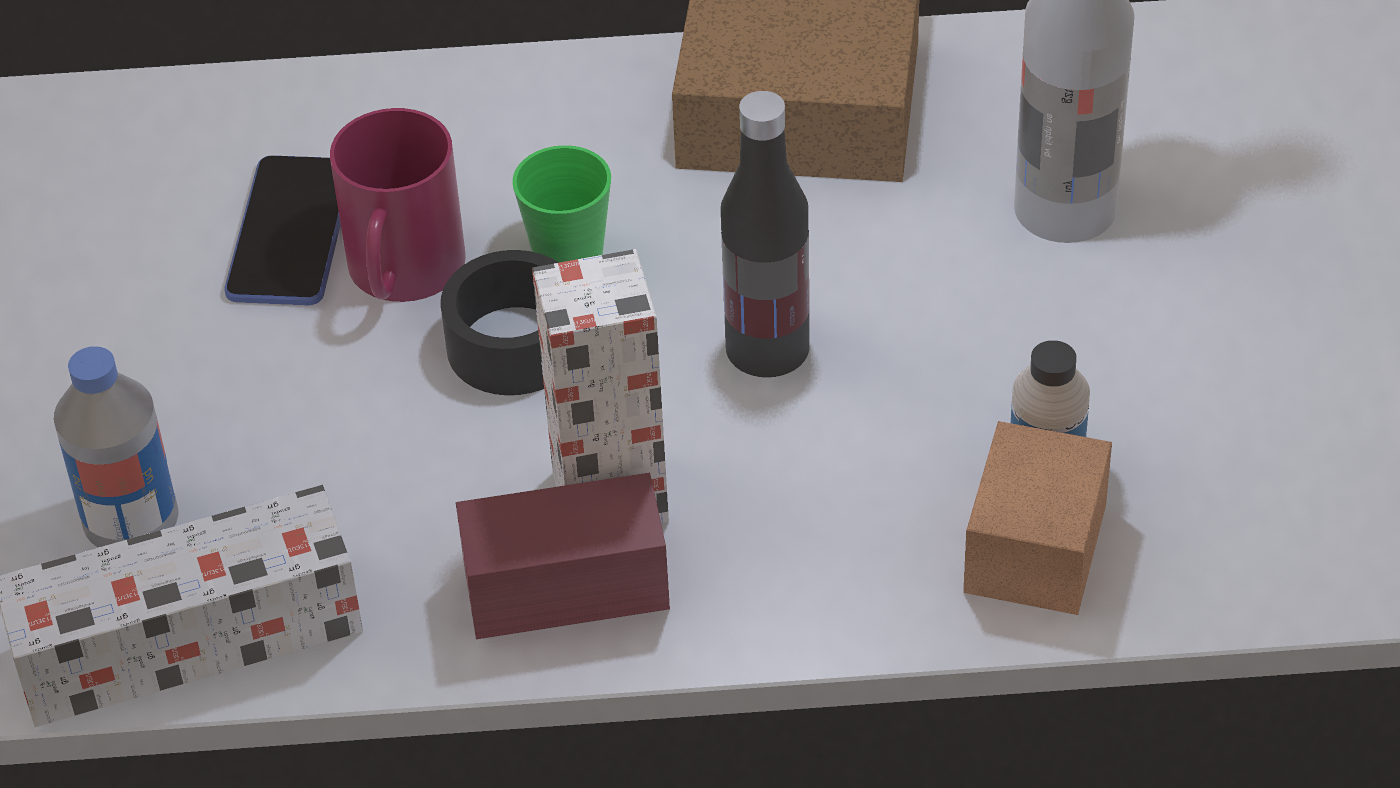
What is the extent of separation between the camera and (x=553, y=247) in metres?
2.258

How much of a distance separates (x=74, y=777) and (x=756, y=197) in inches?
46.16

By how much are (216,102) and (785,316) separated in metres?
0.533

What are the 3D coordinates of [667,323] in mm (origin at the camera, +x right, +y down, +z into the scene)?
(-23, -51, 2257)

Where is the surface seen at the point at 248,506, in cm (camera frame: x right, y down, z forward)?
(-29.6, 7.4, 205.4)

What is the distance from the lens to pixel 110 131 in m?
2.414

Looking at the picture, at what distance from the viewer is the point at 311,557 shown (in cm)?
202.3

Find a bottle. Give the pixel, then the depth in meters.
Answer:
[765, 248], 2.123 meters

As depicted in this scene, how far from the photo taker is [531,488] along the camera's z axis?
7.068 ft

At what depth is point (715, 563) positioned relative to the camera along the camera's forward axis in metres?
2.104

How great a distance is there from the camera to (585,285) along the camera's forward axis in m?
2.002

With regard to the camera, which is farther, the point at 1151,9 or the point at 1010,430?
the point at 1151,9

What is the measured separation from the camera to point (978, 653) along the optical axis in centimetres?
204.6

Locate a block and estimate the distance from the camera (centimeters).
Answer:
(563,555), 202.7 centimeters

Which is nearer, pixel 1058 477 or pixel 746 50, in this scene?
pixel 1058 477

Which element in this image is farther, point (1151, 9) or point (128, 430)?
point (1151, 9)

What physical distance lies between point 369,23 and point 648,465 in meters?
1.709

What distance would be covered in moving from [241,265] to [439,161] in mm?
167

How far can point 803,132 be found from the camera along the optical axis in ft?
7.617
